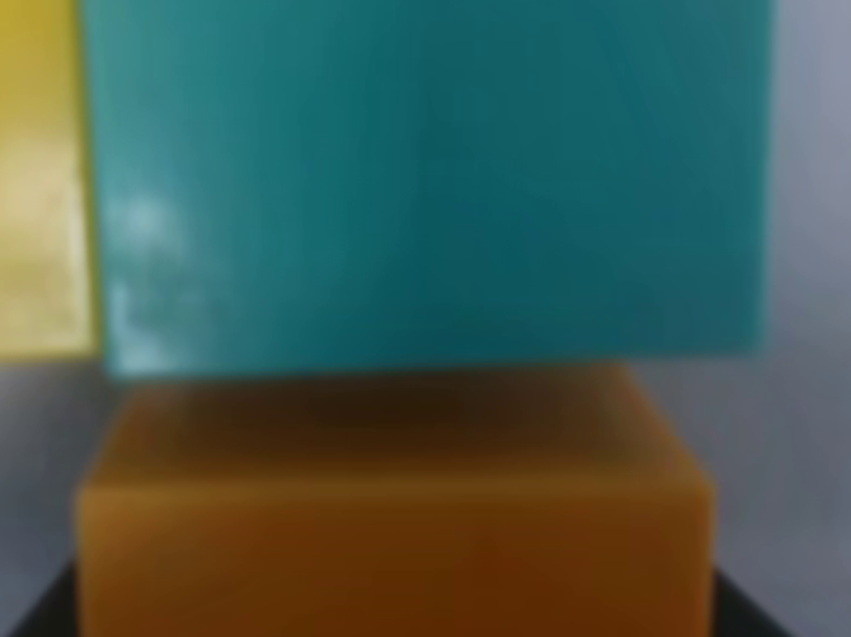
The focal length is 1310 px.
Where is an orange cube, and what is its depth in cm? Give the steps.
Pixel: (392, 577)
Edge pixels: (78, 573), (713, 573)
Size in pixels = 713 − 78 = 635 px
Physical size ≈ 4.1 cm
Distance from the camera = focal length × physical size ÷ size in pixels = 1310 × 4.1 ÷ 635 = 8.5 cm
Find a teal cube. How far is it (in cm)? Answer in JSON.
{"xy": [424, 46], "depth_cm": 7.4}
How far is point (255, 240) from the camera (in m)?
0.08
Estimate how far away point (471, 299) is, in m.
0.08
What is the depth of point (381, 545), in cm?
8.5
